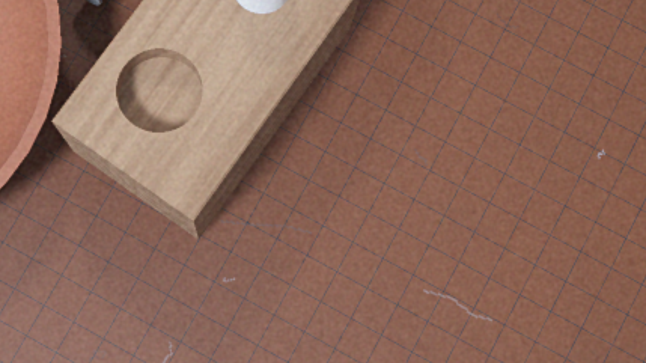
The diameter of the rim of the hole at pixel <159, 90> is 0.020 m.
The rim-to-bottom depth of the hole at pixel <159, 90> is 0.007 m.
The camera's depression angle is 79°.
